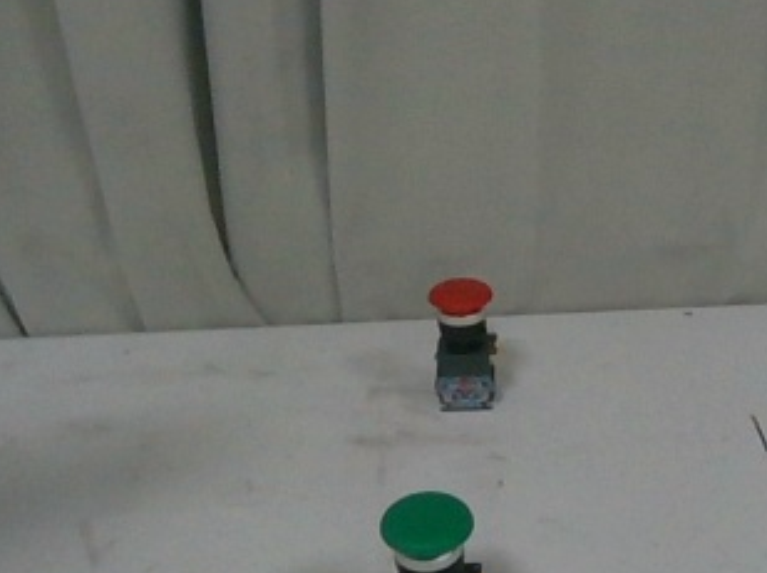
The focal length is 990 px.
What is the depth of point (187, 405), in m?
0.620
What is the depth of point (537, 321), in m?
0.701
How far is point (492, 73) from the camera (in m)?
0.597
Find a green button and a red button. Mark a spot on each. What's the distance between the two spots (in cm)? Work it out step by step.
Green button: at (425, 524), depth ~ 40.3 cm
Red button: at (460, 296), depth ~ 57.9 cm
Offset in the image plane ~ 10.7 cm
Depth offset = 57.9 - 40.3 = 17.6 cm
Straight-line distance = sqrt(offset in the image plane**2 + depth offset**2) = sqrt(10.7**2 + 17.6**2) = 20.6 cm
